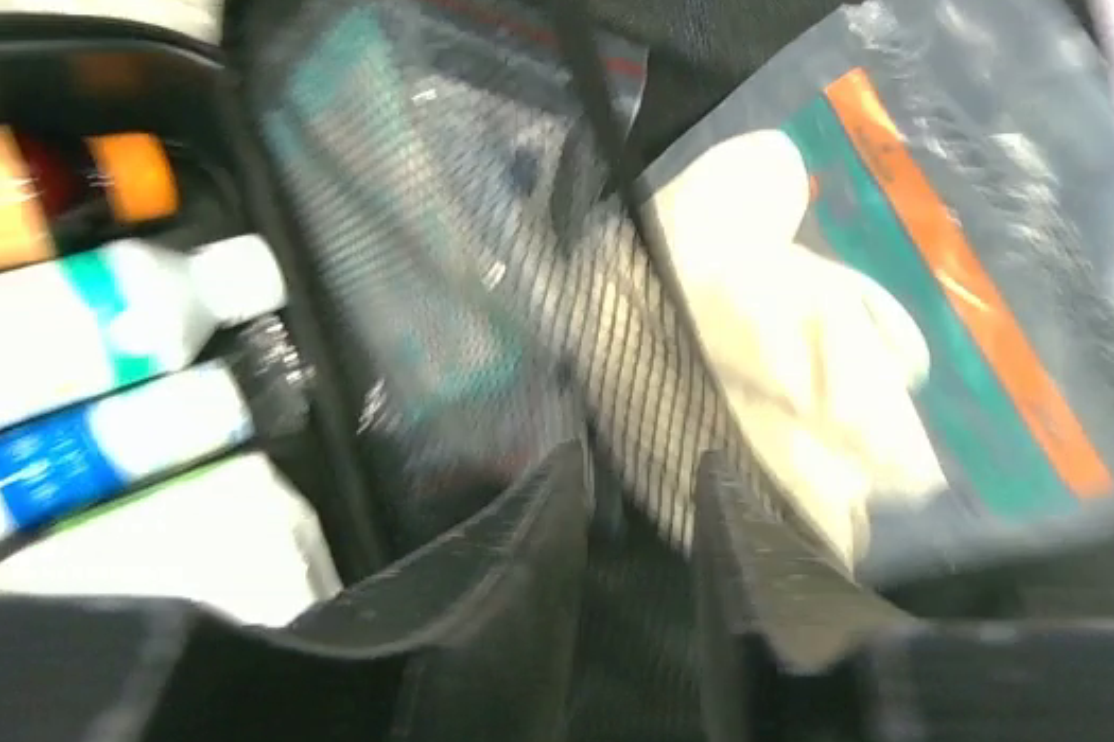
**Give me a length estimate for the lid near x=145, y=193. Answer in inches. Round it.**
about 1 in

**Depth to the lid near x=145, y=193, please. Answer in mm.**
about 274 mm

